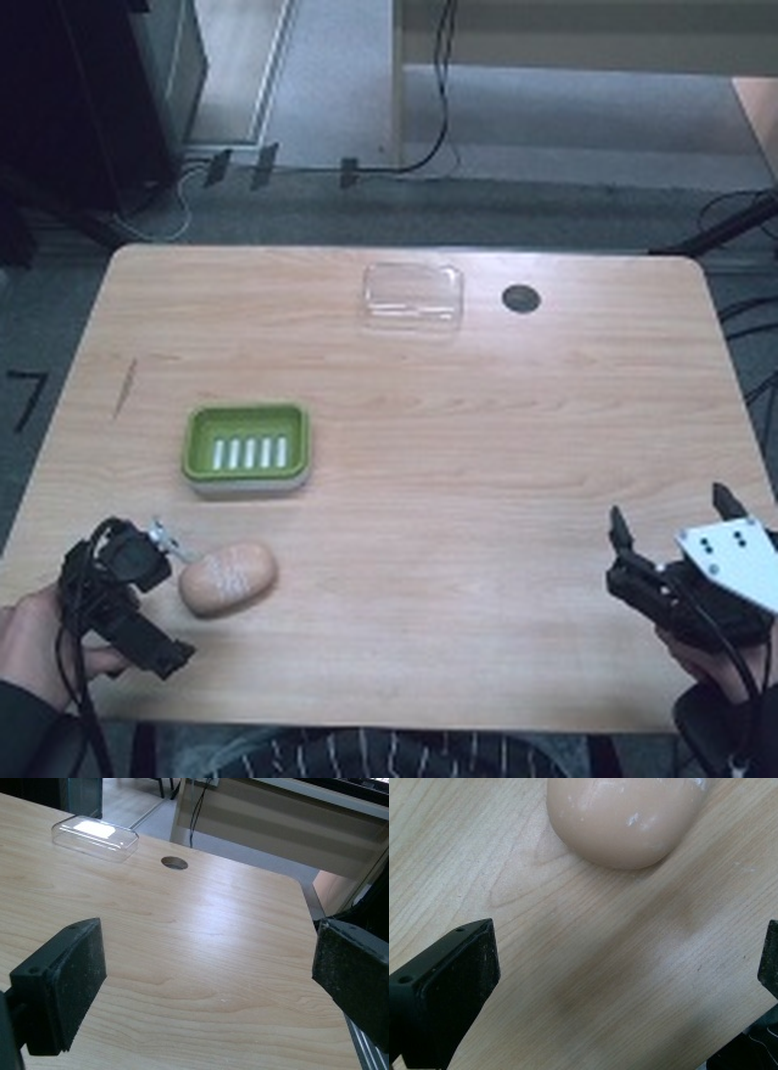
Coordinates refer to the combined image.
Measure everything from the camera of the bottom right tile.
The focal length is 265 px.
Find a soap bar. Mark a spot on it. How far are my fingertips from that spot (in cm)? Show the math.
Where the fingertips would meet: pixel (624, 928), depth: about 11.2 cm
Soap bar: pixel (622, 820), depth: about 8.9 cm
Forward = object depth - fingertip depth = 8.9 - 11.2 = -2.3 cm
Right of the fingertips: about -0.2 cm
Down from the fingertips: about -3.7 cm
Distance = sqrt(forward^2 + right^2 + down^2) = sqrt((-2.3)^2 + (-0.2)^2 + (-3.7)^2) = 4.4 cm
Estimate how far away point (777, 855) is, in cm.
11.7
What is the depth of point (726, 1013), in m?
0.130
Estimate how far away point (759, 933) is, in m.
0.123
